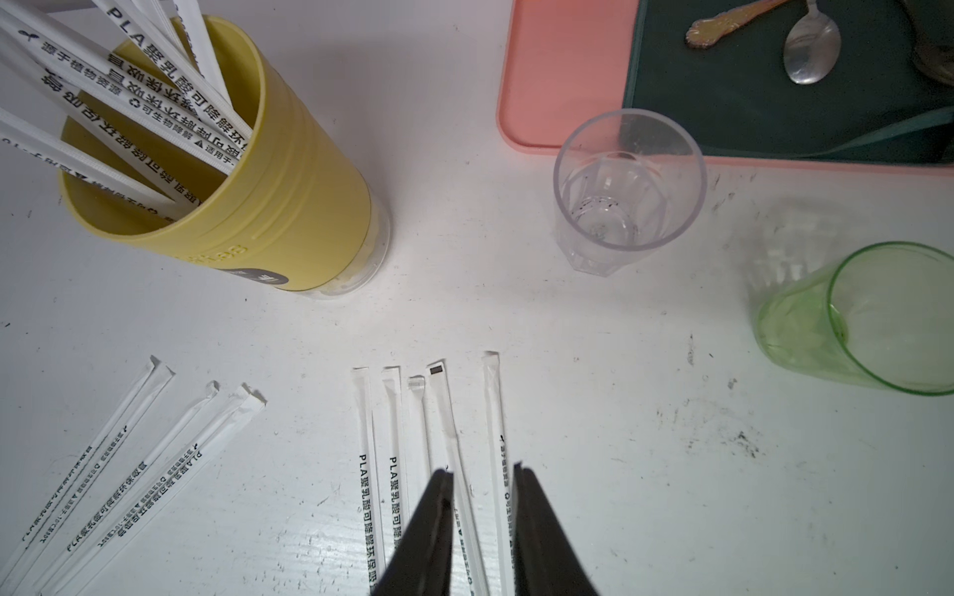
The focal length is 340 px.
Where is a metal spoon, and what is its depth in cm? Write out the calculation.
Location: (811, 50)
Opposite edges: (789, 32), (837, 59)
Apparent size = sqrt((837 - 789)**2 + (59 - 32)**2) = 55 px
Actual size ~ 4.2 cm
Depth = focal length * actual size / apparent size = 340 * 4.2 / 55 = 26.0 cm
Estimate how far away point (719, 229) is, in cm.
26.6
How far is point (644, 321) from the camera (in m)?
0.26
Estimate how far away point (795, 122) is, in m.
0.27
